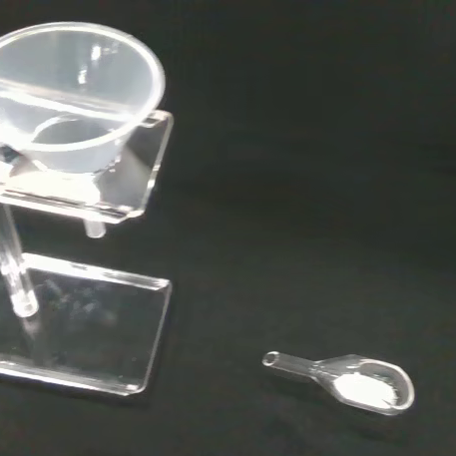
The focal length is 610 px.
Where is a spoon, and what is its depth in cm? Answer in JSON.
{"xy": [356, 380], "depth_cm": 43.9}
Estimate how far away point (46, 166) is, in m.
0.294
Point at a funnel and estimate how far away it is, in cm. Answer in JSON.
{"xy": [66, 94], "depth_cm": 32.5}
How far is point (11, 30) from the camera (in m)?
0.665
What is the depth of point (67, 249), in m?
0.497
